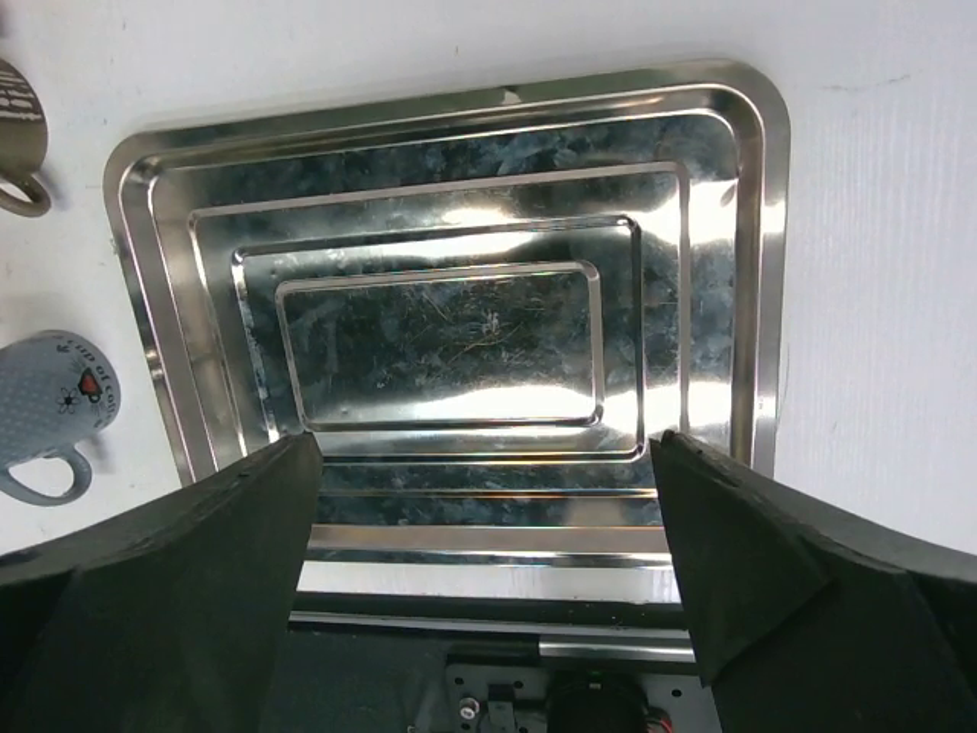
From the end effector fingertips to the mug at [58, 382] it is 12 in.
